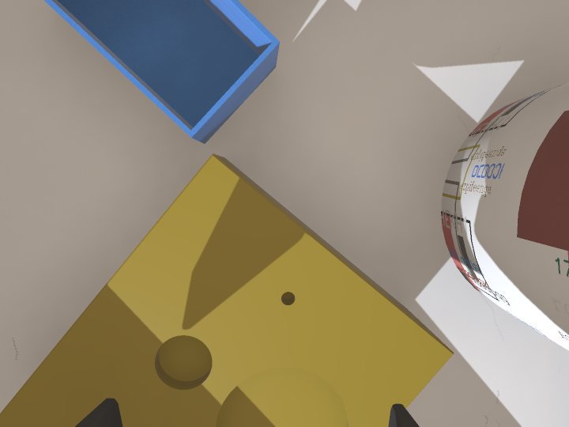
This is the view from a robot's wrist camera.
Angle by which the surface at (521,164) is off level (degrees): 89 deg
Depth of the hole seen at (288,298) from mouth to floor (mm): 7 mm
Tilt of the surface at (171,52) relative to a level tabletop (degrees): 0 deg
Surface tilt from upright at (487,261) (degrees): 2 deg
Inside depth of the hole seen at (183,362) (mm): 6 mm
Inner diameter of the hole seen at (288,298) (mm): 5 mm
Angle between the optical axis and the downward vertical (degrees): 7 deg
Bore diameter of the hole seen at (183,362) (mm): 20 mm
